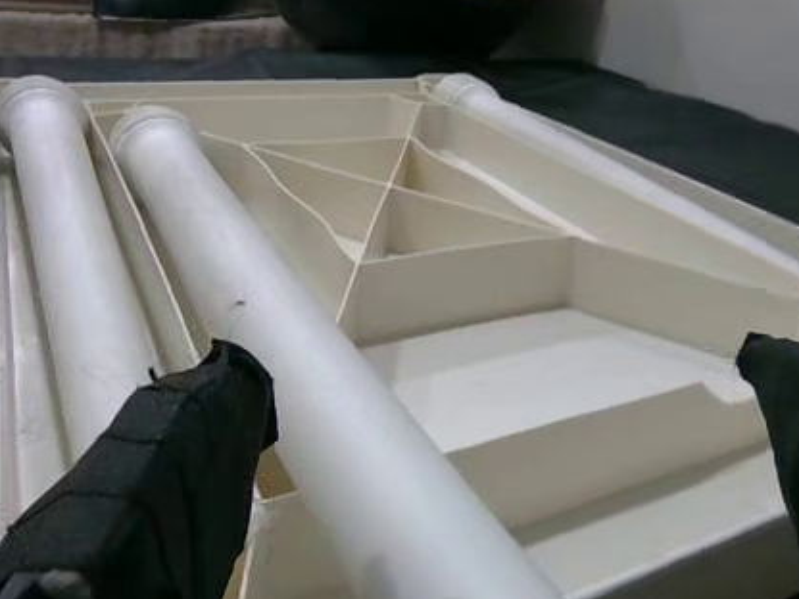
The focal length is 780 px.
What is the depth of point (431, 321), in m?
0.304
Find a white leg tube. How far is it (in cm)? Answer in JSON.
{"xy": [60, 185], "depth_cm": 34.0}
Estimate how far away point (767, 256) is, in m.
0.312
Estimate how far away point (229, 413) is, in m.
0.092
